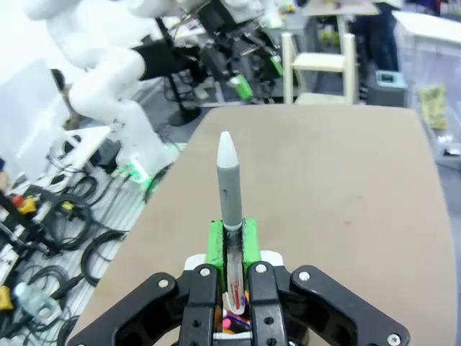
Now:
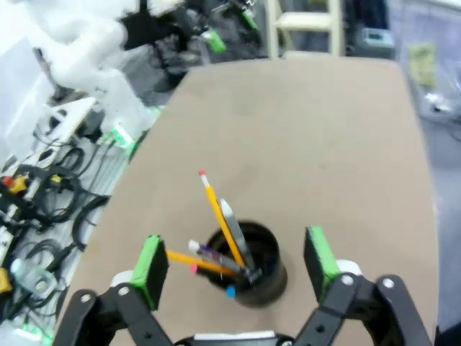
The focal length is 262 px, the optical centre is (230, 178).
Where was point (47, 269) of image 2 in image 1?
[51, 296]
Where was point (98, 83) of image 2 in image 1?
[117, 115]
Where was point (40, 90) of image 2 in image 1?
[56, 112]
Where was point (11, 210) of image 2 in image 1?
[18, 230]
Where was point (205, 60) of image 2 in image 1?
[220, 97]
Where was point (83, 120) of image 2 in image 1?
[97, 149]
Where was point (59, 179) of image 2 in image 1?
[70, 206]
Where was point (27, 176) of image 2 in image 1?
[37, 198]
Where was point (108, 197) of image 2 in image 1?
[123, 233]
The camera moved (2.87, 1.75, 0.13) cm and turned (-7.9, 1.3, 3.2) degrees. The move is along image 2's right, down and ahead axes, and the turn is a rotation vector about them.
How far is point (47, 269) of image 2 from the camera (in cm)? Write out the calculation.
Match in image 1: (51, 296)
Lens distortion: too large to triangulate
Depth ~ 57.6 cm
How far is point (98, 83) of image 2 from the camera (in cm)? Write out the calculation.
Match in image 1: (117, 115)
Lens distortion: too large to triangulate
Depth ~ 64.3 cm
